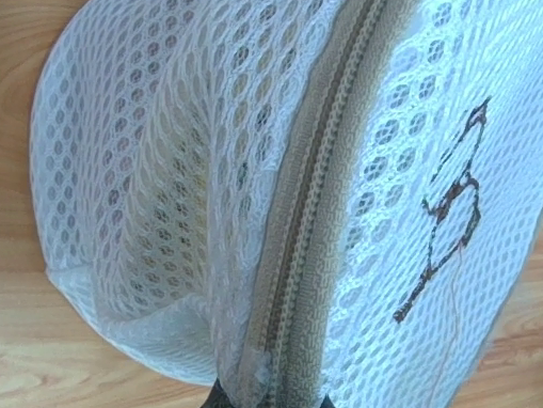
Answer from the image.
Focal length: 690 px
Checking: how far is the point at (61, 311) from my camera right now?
About 223 millimetres from the camera.
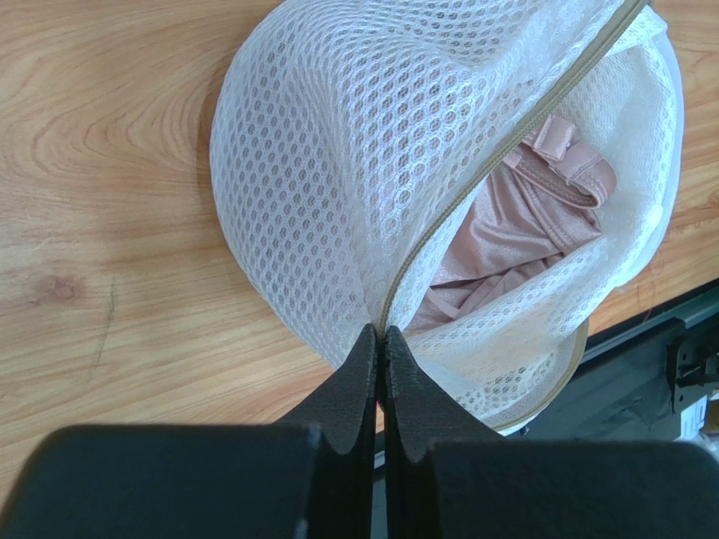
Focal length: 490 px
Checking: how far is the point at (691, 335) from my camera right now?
About 398 millimetres from the camera.
